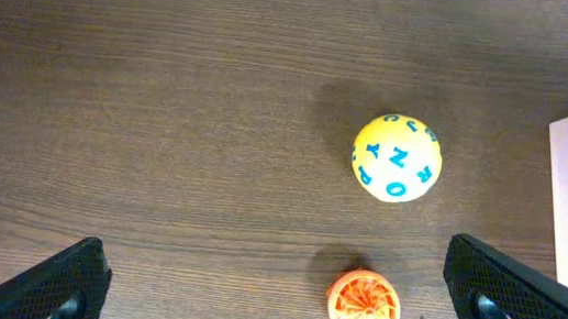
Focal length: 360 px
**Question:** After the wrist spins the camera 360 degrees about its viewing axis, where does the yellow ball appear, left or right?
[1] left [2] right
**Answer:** 2

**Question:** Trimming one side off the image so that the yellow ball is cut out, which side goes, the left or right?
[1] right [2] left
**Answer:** 1

